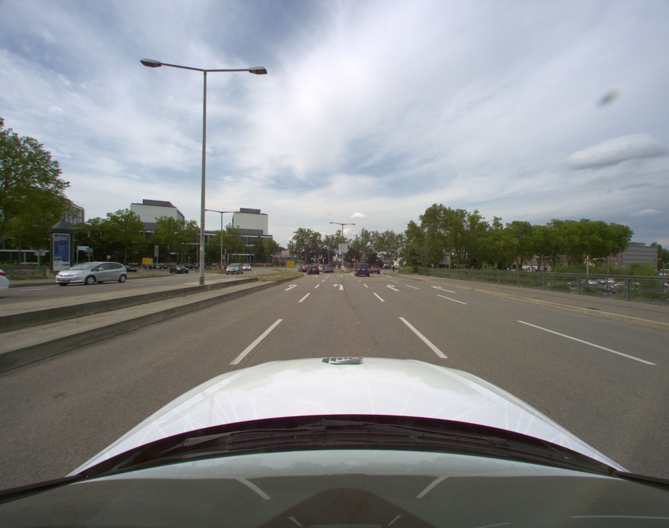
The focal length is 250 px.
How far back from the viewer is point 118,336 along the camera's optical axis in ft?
17.3

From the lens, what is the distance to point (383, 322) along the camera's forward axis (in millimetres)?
6359

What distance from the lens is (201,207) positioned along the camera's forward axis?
1165 cm

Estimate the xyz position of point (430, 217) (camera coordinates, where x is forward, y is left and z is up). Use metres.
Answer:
(75.88, -27.70, 13.54)

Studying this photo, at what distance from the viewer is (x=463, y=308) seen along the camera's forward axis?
28.3ft

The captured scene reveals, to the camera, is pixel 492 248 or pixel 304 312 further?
pixel 492 248

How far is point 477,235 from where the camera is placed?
254 ft

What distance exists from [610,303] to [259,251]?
7885 centimetres

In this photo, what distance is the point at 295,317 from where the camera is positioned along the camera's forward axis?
697 cm

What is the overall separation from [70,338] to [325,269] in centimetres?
4205

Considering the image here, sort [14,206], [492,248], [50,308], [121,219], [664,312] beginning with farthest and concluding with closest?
[492,248]
[121,219]
[14,206]
[664,312]
[50,308]

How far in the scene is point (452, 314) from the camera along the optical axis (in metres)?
7.41

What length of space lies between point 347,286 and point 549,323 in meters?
11.1

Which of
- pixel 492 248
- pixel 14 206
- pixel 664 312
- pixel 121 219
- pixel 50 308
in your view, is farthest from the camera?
pixel 492 248

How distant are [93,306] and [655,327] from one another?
47.0ft

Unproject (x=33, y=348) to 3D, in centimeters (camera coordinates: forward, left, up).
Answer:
(391, 477, -133)

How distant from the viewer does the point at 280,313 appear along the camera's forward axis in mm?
7595

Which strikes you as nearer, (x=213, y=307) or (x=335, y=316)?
(x=335, y=316)

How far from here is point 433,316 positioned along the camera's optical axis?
7.20 metres

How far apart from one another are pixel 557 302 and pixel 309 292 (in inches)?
415

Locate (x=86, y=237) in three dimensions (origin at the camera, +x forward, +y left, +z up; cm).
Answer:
(5937, 5985, 578)

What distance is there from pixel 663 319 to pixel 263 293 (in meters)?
13.9
